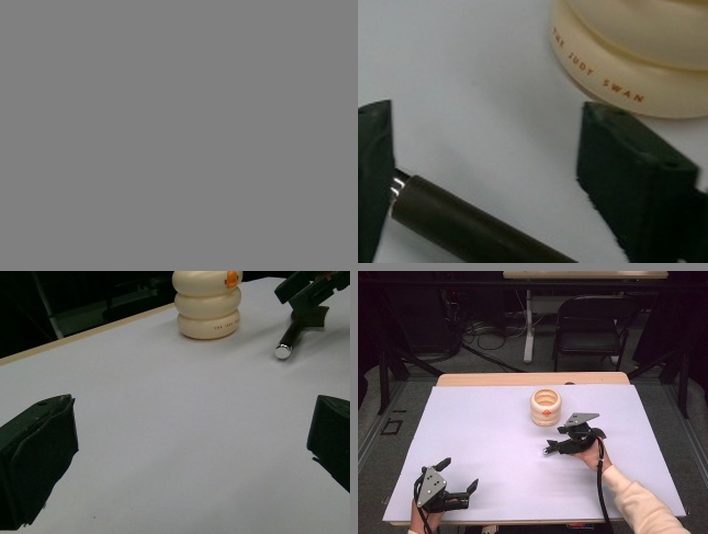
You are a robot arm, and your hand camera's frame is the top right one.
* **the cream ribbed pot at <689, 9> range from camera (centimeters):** 14
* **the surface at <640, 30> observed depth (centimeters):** 15
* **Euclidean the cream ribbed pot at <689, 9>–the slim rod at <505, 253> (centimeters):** 10
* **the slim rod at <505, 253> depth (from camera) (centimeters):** 13
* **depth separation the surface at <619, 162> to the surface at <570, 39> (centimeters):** 9
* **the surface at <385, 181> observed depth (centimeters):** 8
